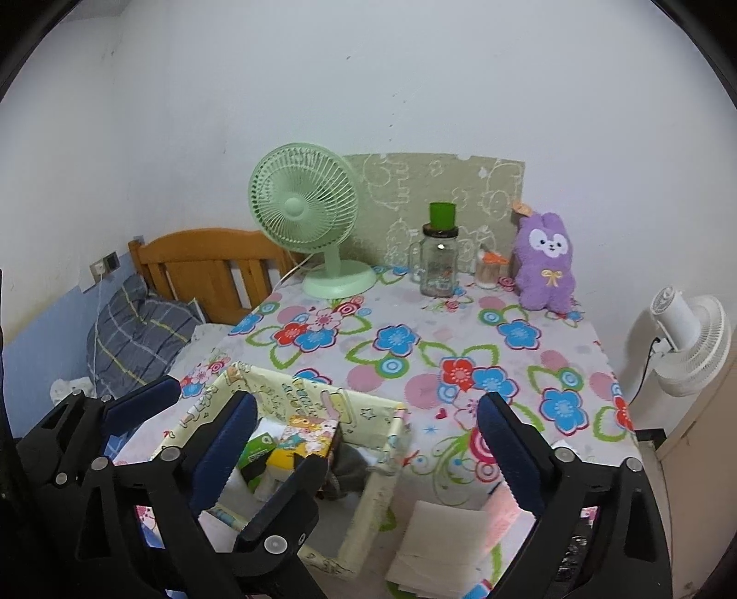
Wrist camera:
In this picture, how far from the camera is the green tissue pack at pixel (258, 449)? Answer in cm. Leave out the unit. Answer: 26.8
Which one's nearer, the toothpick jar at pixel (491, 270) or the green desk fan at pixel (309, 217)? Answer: green desk fan
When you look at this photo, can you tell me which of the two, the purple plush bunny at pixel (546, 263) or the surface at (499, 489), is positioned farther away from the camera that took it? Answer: purple plush bunny at pixel (546, 263)
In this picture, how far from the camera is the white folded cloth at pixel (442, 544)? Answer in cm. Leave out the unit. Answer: 17.9
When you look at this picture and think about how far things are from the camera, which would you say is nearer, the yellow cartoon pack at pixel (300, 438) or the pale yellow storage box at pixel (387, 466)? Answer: pale yellow storage box
